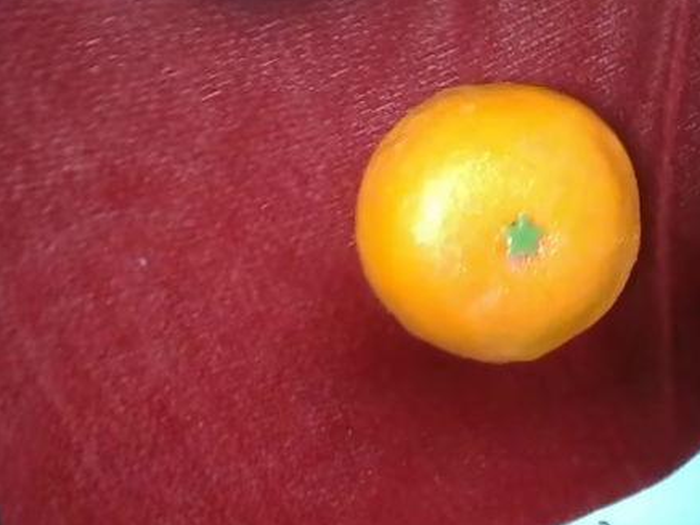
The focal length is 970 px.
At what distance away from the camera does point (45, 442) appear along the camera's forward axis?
282mm

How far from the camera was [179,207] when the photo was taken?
27.4 centimetres

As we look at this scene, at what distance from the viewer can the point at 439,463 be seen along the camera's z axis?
0.300 meters

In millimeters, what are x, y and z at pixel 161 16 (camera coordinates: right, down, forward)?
(-50, -66, 264)

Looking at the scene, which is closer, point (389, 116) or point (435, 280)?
point (435, 280)

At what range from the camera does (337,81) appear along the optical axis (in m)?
0.273

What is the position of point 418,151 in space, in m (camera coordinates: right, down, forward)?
(0.017, -0.027, 0.240)

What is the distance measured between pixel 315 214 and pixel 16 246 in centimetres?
8.2

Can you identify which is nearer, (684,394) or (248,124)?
(248,124)

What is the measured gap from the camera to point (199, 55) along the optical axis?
26.7 cm

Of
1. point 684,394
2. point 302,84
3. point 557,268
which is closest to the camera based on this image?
point 557,268

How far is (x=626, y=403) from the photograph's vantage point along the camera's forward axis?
0.996ft

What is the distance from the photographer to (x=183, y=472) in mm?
290

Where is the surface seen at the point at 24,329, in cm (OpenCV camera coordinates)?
(-9.1, 1.9, 27.5)

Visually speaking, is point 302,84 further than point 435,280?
Yes

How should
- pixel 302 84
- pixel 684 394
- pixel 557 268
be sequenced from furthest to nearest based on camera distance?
pixel 684 394
pixel 302 84
pixel 557 268

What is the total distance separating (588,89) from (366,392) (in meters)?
0.110

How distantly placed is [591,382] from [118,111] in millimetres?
162

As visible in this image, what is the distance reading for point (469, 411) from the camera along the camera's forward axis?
0.298 m

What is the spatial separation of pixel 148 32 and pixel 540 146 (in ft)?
0.359

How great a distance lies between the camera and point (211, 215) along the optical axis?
275 millimetres

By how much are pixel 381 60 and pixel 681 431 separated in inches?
5.92
